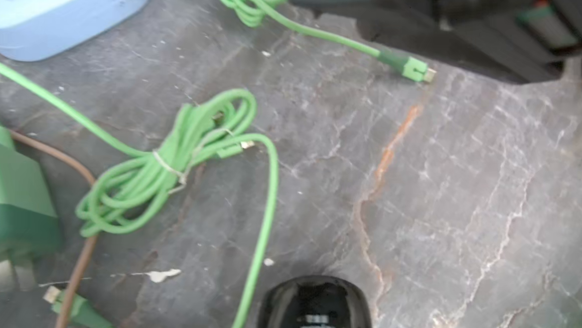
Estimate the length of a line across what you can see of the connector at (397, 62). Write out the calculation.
Actual size ≈ 3.8 cm
Endpoints: (379, 54), (433, 77)
Size in pixels = √((433 - 379)² + (77 - 54)²) = 59 px
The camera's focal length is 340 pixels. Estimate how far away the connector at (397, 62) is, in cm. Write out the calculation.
Distance = focal length · actual size / size in pixels = 340 · 3.8 / 59 = 21.9 cm
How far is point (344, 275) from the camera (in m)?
0.188
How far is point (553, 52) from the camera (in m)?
0.096
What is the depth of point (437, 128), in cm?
21.2
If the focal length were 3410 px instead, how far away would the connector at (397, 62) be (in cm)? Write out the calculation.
Distance = focal length · actual size / size in pixels = 3410 · 3.8 / 59 = 219.6 cm
